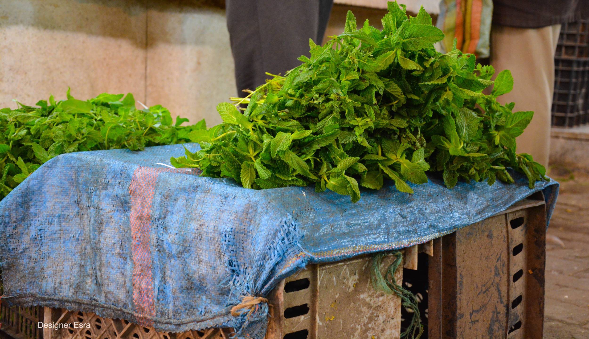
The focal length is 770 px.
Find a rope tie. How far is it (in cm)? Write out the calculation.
Pixel: (248, 305)
Endpoints: (231, 312), (267, 299)
Span in the image = sqrt((267 - 231)^2 + (312 - 299)^2) = 38 px
Physical span ≈ 5.5 cm
Depth = focal length * physical span / span in the image = 770 * 5.5 / 38 = 111.4 cm
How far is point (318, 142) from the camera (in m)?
1.183
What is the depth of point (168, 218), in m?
1.216
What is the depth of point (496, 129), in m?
1.389
